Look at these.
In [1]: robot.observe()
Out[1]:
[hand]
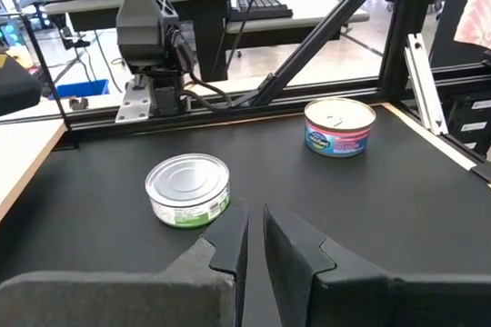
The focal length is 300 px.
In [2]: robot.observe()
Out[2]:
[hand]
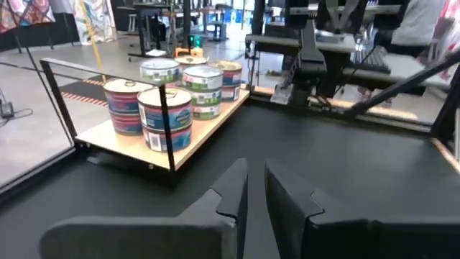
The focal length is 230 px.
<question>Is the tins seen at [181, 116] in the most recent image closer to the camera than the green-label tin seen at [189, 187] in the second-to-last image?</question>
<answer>nope</answer>
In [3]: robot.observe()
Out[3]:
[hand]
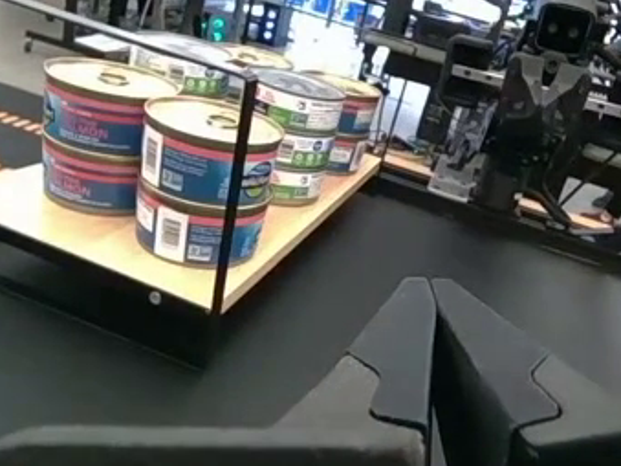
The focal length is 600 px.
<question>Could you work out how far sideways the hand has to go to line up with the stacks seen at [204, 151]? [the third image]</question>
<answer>left by 10.6 centimeters</answer>
